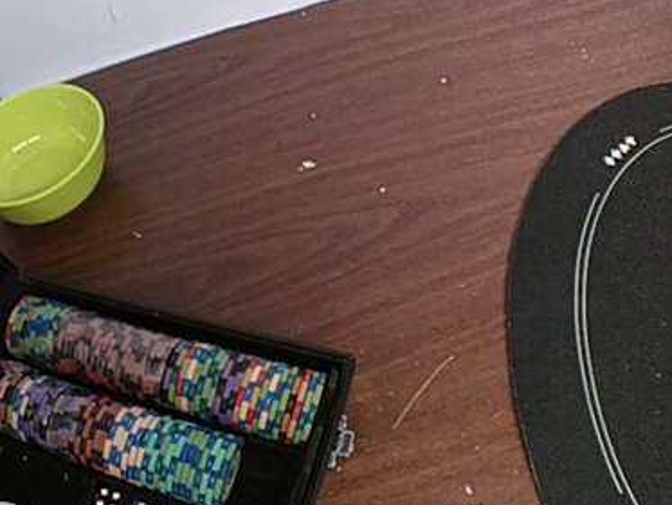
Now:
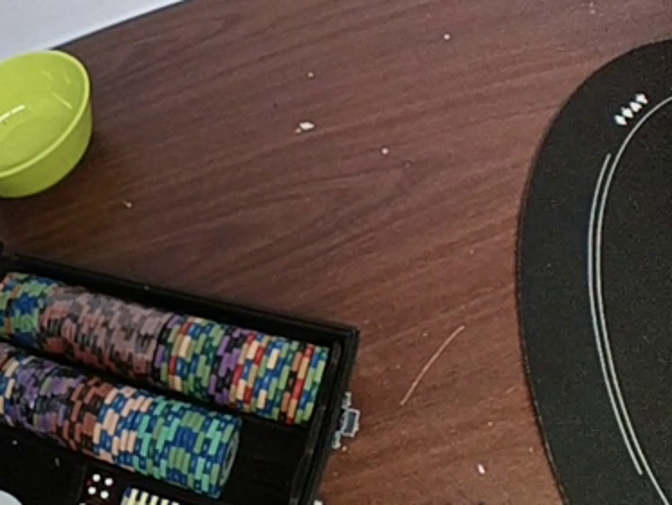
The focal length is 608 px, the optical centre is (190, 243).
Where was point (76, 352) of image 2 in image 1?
[88, 373]
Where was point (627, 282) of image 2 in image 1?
[611, 315]
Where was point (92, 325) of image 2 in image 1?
[104, 348]
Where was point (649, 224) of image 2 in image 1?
[633, 260]
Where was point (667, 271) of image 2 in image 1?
[649, 305]
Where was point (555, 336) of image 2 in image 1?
[541, 365]
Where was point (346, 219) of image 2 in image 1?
[345, 253]
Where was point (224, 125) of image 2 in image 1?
[230, 161]
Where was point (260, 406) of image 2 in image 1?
[261, 427]
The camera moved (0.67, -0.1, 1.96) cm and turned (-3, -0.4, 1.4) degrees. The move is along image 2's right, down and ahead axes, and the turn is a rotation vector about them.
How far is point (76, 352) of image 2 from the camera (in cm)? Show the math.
Match in image 1: (88, 373)
Lens distortion: small
With the camera's turn undone = (88, 373) rotated by (3, 0.4, -1.4) degrees = (96, 342)
Disparity in x = 96 - 76 = 20 px
Pixels from centre = 96 - 190 = -94 px
Depth = (focal length × move right - pixels from centre × move ahead) / disparity = (608 × 0.67 - (-94) × 1.96) / 20 = (407.36 - (-184.24)) / 20 = 591.6 / 20 = 29.6 cm
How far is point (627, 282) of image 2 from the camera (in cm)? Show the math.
Match in image 1: (611, 315)
Lens distortion: too large to triangulate
Depth by eye ≈ 28.6 cm
